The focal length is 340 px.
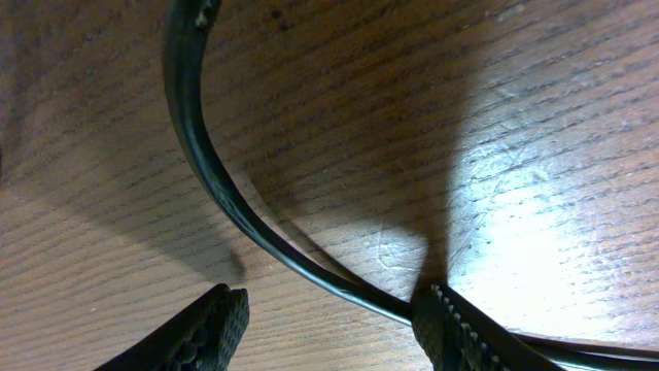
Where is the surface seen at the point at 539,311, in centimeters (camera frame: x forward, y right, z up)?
(9.4, 5.9, -3.6)

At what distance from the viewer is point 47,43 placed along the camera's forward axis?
0.06 meters

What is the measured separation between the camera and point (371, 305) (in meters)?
0.10

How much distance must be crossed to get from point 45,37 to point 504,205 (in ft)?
0.32

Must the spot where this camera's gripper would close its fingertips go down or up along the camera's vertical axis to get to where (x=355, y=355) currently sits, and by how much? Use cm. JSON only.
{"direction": "down", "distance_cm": 2.5}

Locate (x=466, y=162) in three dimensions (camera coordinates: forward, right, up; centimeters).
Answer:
(7.0, 2.8, 0.5)

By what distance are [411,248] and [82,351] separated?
137mm

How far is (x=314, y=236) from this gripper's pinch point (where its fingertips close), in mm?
24

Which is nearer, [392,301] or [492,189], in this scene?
[492,189]

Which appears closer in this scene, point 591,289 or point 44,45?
point 44,45

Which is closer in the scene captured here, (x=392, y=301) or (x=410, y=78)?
(x=410, y=78)

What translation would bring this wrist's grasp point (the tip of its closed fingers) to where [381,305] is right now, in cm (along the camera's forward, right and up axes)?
(0.0, 1.5, -0.1)

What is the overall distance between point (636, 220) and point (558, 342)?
0.05 meters

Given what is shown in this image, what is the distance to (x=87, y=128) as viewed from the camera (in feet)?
0.24

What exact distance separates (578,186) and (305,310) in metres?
0.08

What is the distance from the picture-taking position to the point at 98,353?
0.429ft

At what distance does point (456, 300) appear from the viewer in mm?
83

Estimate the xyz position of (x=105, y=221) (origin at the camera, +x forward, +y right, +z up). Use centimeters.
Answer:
(8.8, -6.0, -0.9)

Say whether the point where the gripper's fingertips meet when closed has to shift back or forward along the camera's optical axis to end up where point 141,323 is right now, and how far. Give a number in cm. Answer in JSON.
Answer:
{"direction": "forward", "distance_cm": 2.0}

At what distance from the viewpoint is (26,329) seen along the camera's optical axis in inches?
4.89

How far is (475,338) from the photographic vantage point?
2.64 inches

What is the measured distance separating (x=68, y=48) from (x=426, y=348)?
0.11 meters

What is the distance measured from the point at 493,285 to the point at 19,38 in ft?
0.39

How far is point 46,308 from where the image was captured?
115 mm

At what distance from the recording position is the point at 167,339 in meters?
0.06
